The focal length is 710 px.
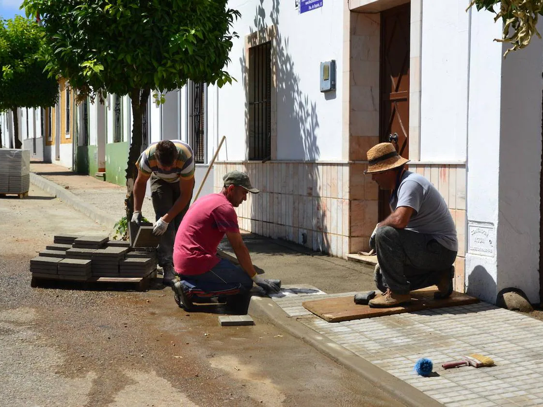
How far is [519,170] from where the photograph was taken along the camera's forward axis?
597cm

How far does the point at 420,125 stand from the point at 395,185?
172cm

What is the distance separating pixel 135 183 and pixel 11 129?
145ft

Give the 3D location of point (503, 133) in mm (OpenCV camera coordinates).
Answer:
(1942, -588, 5930)

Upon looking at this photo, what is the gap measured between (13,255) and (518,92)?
6.34 metres

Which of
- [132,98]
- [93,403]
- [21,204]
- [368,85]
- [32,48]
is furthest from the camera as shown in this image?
[32,48]

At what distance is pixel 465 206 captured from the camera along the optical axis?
6527 millimetres

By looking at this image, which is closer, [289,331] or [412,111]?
[289,331]

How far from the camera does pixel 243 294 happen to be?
6374 mm

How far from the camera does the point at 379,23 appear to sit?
8.56m

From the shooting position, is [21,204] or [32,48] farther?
[32,48]

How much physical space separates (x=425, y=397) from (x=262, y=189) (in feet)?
23.0

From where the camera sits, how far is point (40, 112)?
37.2 m

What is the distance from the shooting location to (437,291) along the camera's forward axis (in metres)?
6.18

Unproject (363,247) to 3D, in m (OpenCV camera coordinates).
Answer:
(1.14, 0.54, 8.69)

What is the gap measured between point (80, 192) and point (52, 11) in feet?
29.8

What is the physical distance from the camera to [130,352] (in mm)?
4998

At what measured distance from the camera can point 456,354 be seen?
483 centimetres

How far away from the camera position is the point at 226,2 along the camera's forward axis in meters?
10.1

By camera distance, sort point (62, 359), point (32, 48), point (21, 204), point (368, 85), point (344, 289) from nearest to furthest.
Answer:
point (62, 359)
point (344, 289)
point (368, 85)
point (21, 204)
point (32, 48)

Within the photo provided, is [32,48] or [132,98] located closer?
[132,98]

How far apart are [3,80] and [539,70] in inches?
905

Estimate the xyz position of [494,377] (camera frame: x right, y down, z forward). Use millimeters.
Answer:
(1379, 1079, 4376)
